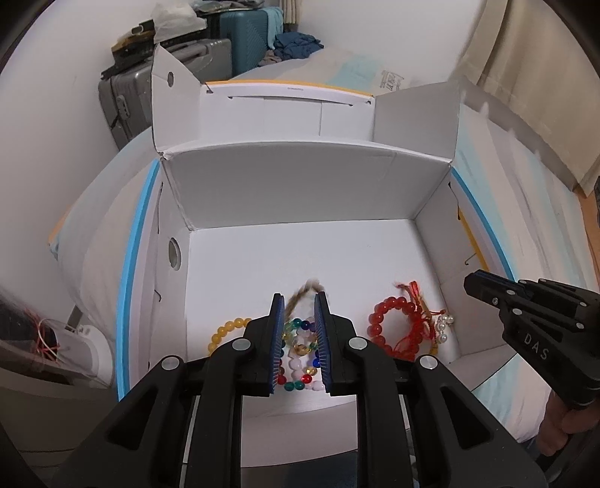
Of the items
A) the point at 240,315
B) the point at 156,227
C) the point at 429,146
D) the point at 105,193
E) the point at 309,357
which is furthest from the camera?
the point at 105,193

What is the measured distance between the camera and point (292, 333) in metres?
0.214

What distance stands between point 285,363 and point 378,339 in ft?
0.331

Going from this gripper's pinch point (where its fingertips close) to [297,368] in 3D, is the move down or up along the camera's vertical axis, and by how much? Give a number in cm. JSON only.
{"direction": "down", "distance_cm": 8.4}

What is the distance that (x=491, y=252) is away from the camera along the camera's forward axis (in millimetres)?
187

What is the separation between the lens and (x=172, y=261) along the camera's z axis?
0.672ft

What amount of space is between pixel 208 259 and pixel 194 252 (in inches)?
0.81

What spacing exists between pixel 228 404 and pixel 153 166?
190mm

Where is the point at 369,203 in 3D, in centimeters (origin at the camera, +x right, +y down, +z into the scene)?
(9.1, -5.6, 28.4)

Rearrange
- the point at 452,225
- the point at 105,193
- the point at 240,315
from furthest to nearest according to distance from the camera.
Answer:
the point at 105,193
the point at 452,225
the point at 240,315

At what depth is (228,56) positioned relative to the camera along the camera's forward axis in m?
0.602

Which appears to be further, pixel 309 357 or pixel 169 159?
pixel 309 357

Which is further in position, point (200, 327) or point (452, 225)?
point (452, 225)

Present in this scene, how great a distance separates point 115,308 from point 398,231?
0.406 meters

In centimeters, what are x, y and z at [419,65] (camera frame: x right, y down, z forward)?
(60.2, -90.6, 76.1)

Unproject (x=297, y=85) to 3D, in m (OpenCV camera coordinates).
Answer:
(-0.002, -0.299, 0.353)

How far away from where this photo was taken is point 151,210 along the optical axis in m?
0.152

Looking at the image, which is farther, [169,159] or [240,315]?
[240,315]

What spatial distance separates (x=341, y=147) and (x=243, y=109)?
0.255 metres

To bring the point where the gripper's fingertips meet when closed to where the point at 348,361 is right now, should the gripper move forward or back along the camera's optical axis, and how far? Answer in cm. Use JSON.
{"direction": "back", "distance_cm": 5.8}

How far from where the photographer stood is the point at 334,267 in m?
0.272

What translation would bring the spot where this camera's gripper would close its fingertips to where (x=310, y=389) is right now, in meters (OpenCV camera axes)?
(0.012, 0.105, 0.065)

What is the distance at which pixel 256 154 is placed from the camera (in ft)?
0.648

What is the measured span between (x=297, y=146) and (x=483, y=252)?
232mm

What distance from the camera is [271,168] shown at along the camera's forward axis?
215 millimetres

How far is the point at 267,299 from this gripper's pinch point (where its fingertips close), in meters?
0.117

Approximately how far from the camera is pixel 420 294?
266 millimetres
